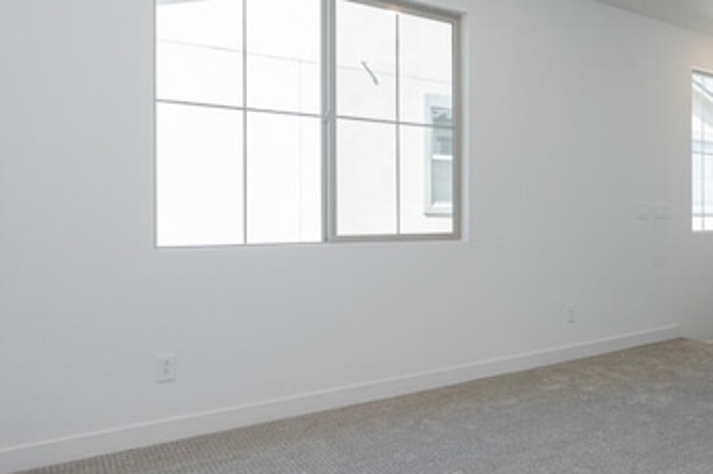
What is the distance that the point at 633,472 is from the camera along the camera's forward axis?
7.61ft

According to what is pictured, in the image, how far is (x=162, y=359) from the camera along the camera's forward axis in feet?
10.2

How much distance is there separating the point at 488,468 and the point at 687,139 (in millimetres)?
3849

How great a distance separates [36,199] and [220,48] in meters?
1.11

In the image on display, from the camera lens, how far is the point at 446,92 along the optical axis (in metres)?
3.90

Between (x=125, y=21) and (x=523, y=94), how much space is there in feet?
7.96

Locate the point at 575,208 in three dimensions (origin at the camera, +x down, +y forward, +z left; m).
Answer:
(-0.22, 4.33, -1.64)

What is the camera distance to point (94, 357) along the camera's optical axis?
299cm

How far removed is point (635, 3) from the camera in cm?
439

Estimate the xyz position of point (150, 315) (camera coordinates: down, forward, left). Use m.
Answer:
(0.36, 3.09, 0.92)

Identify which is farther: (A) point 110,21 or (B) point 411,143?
(B) point 411,143

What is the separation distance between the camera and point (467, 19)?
12.7ft

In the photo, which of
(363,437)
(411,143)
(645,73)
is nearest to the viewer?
(363,437)

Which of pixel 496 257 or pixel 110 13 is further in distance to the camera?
pixel 496 257

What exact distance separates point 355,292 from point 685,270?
10.4ft

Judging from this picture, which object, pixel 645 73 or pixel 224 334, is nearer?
pixel 224 334

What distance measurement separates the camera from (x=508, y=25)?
13.2 feet

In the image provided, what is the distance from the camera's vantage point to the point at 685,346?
4460 mm

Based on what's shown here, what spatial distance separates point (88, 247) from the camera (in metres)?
2.98

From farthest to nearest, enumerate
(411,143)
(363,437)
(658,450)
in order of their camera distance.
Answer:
(411,143) > (363,437) > (658,450)

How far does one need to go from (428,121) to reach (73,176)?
195 centimetres

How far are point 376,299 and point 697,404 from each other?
6.27 ft

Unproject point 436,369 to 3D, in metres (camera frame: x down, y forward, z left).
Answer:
(0.82, 3.79, -0.52)
